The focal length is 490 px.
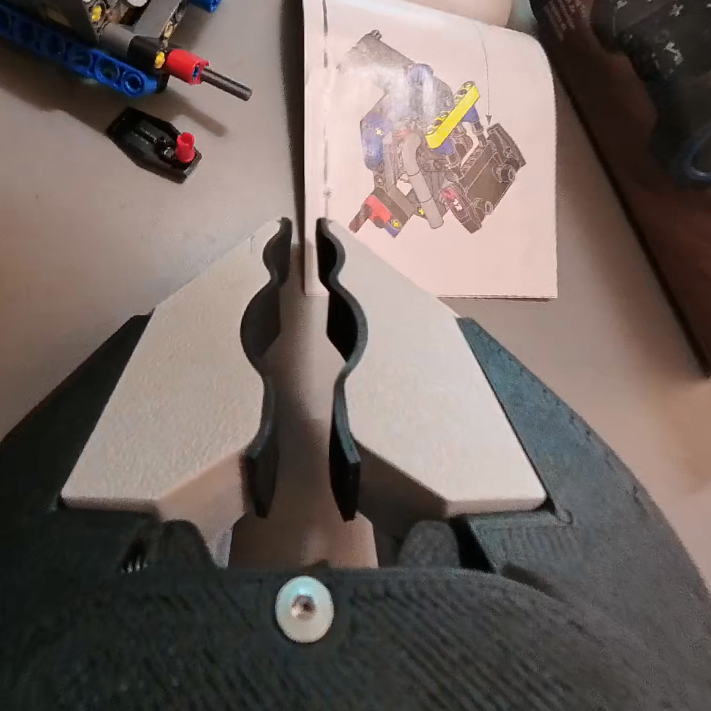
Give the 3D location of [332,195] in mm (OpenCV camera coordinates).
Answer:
(-9, -56, 161)

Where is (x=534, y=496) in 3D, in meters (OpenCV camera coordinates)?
(0.022, 0.017, 0.072)

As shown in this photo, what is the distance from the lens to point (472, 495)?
0.232 ft

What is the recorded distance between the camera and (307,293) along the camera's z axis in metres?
0.16

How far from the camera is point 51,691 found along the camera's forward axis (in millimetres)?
48

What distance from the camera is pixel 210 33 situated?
0.497ft

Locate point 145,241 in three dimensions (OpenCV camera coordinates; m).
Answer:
(-0.063, -0.035, 0.136)

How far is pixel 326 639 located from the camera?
5.4 cm

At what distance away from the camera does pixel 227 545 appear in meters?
0.14

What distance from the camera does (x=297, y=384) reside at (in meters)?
0.15

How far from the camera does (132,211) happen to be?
0.443ft

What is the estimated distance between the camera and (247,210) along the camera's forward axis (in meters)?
0.15
